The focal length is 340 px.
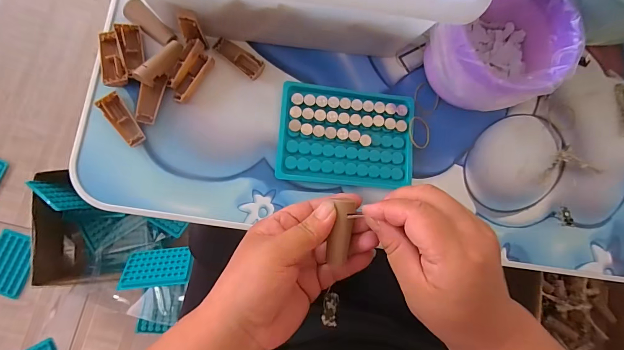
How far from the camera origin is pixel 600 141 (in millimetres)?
365

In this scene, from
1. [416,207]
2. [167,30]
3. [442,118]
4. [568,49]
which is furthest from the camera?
[442,118]

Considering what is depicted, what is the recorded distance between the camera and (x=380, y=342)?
335 mm

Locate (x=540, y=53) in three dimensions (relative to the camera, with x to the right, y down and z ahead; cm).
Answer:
(21.3, -11.3, 31.3)

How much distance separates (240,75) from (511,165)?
0.294 m

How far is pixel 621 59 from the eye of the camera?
39.8cm

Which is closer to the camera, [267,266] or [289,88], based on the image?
[267,266]

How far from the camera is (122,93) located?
304 millimetres

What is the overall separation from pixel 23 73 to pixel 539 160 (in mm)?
1063

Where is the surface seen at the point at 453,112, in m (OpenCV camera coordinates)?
(0.147, -0.065, 0.351)

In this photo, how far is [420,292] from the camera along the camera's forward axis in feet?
0.714

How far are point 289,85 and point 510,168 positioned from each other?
245 mm

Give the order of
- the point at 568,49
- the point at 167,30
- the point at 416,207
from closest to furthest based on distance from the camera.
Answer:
the point at 416,207, the point at 568,49, the point at 167,30

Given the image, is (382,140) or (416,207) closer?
(416,207)

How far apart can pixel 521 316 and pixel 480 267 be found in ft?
0.229

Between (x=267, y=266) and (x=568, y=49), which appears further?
(x=568, y=49)

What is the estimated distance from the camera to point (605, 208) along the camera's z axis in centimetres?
36.2

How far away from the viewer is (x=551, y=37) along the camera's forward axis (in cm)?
29.8

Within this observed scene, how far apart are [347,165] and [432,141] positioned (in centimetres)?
9.4

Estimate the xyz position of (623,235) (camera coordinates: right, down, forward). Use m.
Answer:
(0.336, 0.065, 0.362)

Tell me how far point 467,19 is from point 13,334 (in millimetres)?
1018

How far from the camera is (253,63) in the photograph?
1.045 feet

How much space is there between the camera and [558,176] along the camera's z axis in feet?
1.168
